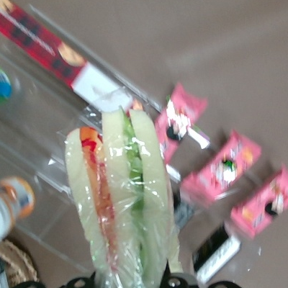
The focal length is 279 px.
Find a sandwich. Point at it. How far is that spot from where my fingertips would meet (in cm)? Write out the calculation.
Where the fingertips would meet: pixel (140, 259), depth ≈ 15.5 cm
Sandwich: pixel (122, 206), depth ≈ 14.3 cm
Ahead = object depth - fingertip depth = 14.3 - 15.5 = -1.2 cm
Right of the fingertips ≈ -0.8 cm
Down from the fingertips ≈ -3.1 cm
Total distance = √(ahead² + right² + down²) = √((-1.2)² + (-0.8)² + (-3.1)²) = 3.4 cm
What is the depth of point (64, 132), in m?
0.481
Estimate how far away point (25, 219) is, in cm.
50.6
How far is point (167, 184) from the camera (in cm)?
15.2
